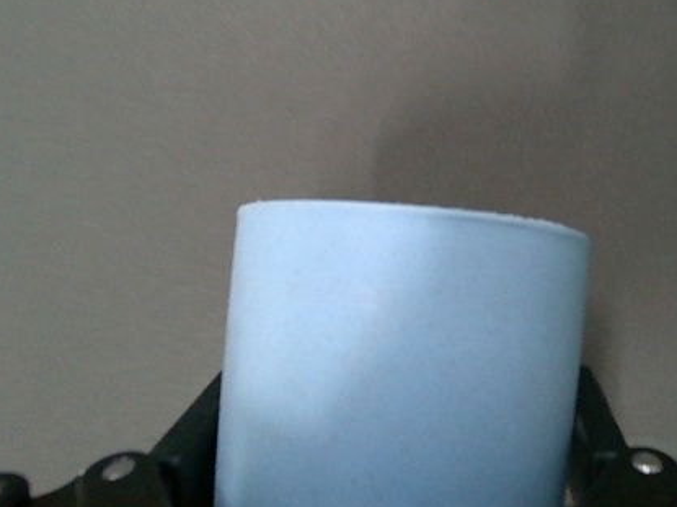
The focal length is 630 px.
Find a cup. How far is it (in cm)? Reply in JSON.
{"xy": [405, 336], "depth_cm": 11.2}
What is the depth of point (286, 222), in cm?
12.1
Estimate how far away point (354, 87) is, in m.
0.20
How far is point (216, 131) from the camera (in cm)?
20.4
